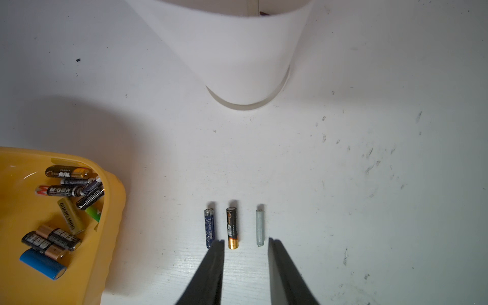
To be in line with the slim silver battery at (260, 213), the fingertips should slide two centimetres right.
The TCP must translate sideways to align with the blue battery at (209, 212), by five centimetres left.
To center on the black-and-copper battery at (232, 236), the arm must translate left.
The fingertips would draw even with the slim silver battery at (260, 213) after a forward move of eleven centimetres.
